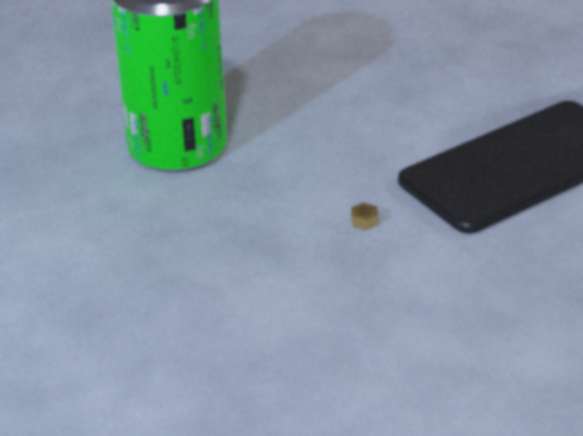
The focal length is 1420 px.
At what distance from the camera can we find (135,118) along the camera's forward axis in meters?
0.905

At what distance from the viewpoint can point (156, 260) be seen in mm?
851

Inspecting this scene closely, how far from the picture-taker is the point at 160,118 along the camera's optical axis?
35.24 inches

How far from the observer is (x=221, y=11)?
3.598 feet

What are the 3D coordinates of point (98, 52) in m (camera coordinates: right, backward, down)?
(-0.142, -1.050, -0.122)

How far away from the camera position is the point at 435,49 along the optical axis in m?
1.042

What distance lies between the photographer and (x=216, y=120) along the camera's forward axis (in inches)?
35.99

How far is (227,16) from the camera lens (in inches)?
42.87

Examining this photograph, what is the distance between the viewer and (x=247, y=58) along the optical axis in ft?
3.406

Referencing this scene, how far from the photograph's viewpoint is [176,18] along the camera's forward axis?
853 mm

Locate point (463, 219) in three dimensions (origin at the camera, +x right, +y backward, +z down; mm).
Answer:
(105, -862, 1)

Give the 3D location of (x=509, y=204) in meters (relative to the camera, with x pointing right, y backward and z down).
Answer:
(0.134, -0.872, -0.008)
